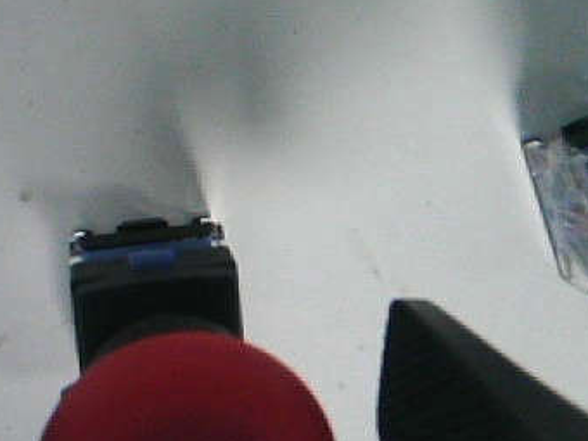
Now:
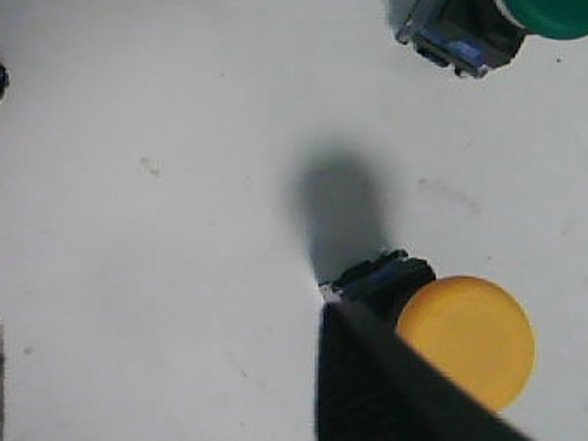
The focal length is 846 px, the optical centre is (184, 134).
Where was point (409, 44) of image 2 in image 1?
out of view
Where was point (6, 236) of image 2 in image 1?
[3, 2]
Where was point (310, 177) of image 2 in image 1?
out of view
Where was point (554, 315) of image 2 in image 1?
out of view
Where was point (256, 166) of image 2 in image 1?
out of view
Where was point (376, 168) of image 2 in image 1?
out of view
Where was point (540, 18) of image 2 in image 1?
out of view
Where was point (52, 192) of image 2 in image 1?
out of view
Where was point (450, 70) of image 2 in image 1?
out of view
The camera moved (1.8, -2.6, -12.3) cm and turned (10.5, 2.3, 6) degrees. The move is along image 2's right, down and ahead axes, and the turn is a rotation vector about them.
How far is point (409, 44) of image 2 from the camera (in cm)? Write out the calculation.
Same point in image 1: out of view, so can't triangulate
Depth ≈ 31.2 cm
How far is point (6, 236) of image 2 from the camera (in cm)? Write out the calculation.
Same point in image 1: (3, 2)
Lens distortion: small
Corrected for the turn = (3, 2) rotated by (-10.5, -2.3, -6) degrees = (-36, 179)
Disparity in y = 179 - 236 = -57 px
Pixels from centre = 179 - 134 = 45 px
Depth = (focal length · move down - pixels from centre · move ahead) / disparity = (846 · (-2.6) - 45 · (-12.3)) / (-57) = (-2199.6 - (-553.5)) / (-57) = -1646.1 / (-57) = 28.9 cm
